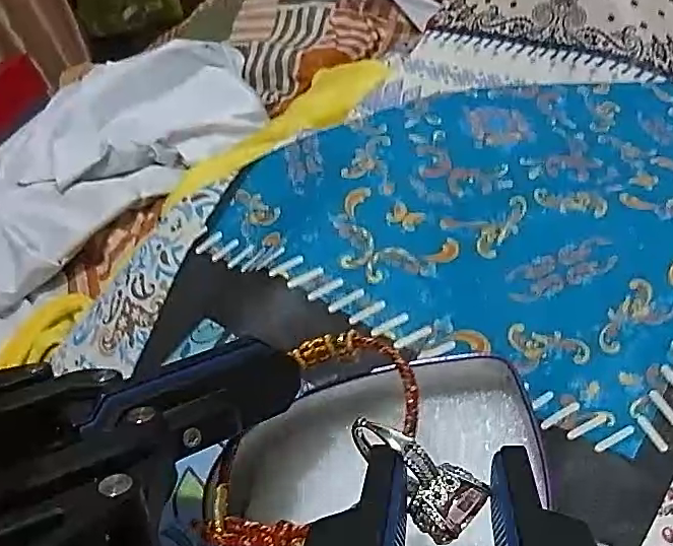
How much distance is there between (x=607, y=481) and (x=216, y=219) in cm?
21.0

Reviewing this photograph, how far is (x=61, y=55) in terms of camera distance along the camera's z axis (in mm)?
1602

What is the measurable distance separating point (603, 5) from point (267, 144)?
0.932ft

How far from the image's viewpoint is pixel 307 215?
272mm

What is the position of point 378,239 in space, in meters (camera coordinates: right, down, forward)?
(0.017, -0.014, 0.254)

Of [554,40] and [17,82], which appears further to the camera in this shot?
[17,82]

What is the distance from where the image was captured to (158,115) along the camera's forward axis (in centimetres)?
77.0

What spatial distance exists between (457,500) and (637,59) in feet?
1.359

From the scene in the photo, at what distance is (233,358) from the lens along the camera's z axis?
0.162 m

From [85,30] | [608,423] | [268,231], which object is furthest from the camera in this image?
[85,30]

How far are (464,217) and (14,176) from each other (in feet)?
2.161

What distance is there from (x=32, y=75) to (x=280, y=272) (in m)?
1.045

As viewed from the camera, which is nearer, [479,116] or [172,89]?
[479,116]

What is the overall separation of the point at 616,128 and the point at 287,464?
242 mm

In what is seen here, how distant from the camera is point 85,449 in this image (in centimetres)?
12.3

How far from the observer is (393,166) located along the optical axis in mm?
277

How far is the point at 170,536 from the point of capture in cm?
20.2

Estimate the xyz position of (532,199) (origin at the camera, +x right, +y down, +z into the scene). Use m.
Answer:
(0.084, -0.033, 0.262)

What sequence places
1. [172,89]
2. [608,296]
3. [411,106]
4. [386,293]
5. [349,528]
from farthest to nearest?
[172,89]
[411,106]
[386,293]
[608,296]
[349,528]

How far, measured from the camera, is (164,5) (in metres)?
1.394

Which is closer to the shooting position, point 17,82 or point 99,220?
point 99,220

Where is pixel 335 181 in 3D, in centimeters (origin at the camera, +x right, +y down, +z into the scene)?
(-0.1, -4.1, 27.7)

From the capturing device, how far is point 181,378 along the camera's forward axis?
6.04 inches
